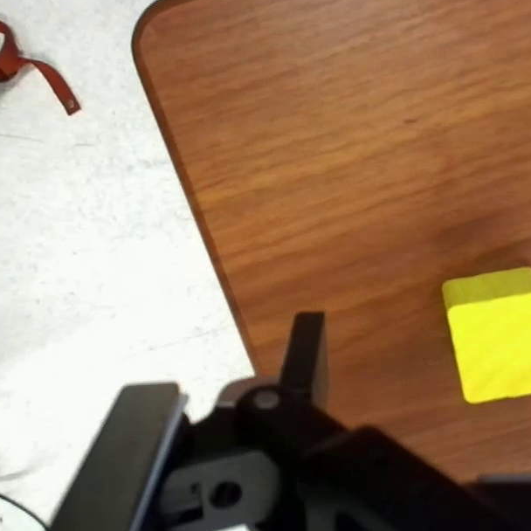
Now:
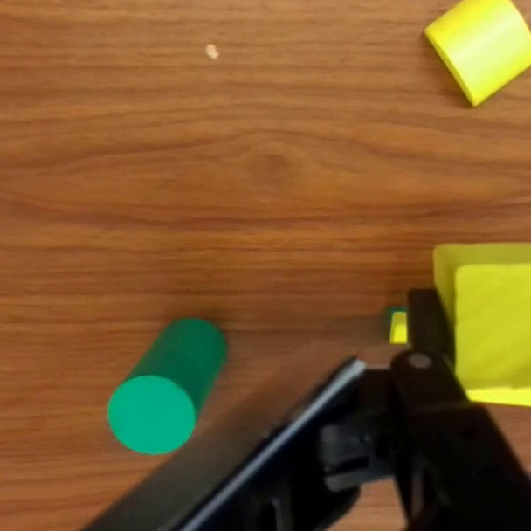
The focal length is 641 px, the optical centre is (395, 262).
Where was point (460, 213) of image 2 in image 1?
out of view
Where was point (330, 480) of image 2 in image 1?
on the gripper
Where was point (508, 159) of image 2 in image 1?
out of view
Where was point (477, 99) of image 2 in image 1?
out of view
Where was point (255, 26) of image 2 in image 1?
out of view
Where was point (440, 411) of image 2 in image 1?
on the gripper
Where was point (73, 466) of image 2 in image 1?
out of view
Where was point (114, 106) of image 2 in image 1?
out of view
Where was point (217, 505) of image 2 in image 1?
on the gripper
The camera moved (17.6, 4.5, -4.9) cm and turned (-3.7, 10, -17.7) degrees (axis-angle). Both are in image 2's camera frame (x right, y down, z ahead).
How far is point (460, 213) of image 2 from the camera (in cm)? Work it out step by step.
Same point in image 1: out of view, so can't triangulate
Depth ~ 27.5 cm
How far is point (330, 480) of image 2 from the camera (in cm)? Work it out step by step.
Same point in image 1: it moves with the camera, so can't triangulate
Depth ~ 9.8 cm
